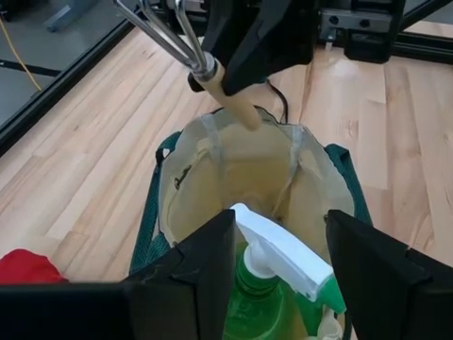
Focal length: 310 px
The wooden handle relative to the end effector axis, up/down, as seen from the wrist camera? Just 0.030 meters up.
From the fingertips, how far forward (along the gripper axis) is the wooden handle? About 0.100 meters along the axis.
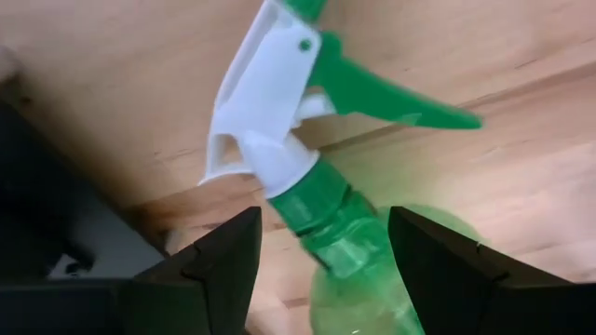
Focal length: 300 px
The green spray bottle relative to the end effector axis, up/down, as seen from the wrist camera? Just 0.056 meters up.
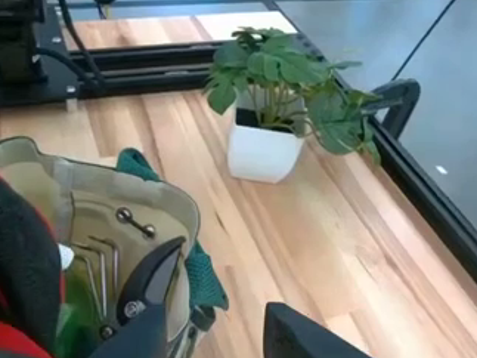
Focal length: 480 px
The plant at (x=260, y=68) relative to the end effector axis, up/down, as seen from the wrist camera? Just 0.050 meters up.
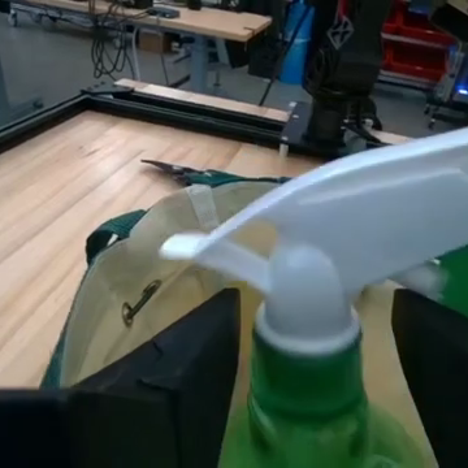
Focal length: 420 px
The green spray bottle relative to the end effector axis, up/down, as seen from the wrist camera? Just 0.030 meters up.
